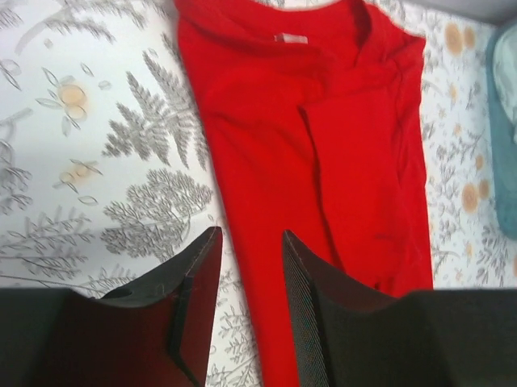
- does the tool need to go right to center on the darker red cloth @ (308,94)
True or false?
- True
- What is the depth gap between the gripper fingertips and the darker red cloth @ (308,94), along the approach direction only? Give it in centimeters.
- About 14.4cm
